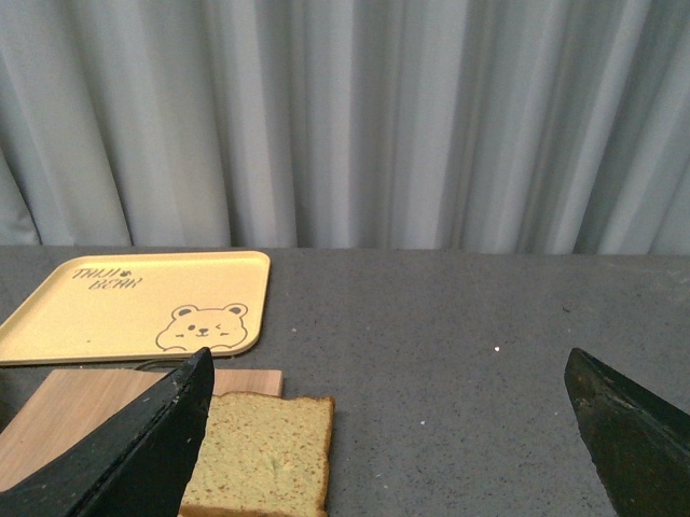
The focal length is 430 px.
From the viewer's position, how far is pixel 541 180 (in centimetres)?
67.5

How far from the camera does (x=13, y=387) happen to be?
44.1 centimetres

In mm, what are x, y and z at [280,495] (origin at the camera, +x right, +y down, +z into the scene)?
(-48, 172, 314)

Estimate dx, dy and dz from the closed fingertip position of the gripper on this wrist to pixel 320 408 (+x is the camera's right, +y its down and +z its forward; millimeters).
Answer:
(-30, 108, 284)

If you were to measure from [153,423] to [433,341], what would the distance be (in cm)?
45.7

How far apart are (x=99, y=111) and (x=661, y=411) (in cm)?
71.7

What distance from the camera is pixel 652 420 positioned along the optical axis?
0.244 feet

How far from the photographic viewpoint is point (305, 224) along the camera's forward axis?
0.737 m

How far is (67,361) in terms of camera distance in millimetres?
467

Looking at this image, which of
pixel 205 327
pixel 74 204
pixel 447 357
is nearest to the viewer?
pixel 447 357

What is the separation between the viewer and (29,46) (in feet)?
1.745

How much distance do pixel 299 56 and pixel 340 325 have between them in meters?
0.380

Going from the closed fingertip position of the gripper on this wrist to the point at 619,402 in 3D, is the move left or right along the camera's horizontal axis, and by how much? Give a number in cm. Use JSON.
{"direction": "right", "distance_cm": 4.5}

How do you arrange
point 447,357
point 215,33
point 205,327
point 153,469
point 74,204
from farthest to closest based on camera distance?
point 74,204 → point 215,33 → point 205,327 → point 447,357 → point 153,469

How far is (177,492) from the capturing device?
8.4 centimetres

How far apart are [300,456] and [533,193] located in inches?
21.48

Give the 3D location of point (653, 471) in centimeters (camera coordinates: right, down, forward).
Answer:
(5.4, 3.7, 7.5)

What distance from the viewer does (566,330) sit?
0.528 metres

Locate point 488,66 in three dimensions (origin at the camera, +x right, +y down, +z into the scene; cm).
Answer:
(20.2, -27.9, 60.2)

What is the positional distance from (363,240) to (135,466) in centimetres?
67.3

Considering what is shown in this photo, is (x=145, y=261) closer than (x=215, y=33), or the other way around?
(x=215, y=33)

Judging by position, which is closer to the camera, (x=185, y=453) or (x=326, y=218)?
(x=185, y=453)

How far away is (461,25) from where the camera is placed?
1.779ft

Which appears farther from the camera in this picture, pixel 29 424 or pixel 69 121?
pixel 69 121

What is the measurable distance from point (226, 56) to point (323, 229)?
298 millimetres

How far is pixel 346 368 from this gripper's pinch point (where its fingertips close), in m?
0.379

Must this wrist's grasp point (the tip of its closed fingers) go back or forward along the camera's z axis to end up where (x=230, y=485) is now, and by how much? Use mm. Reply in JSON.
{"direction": "forward", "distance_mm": 221}
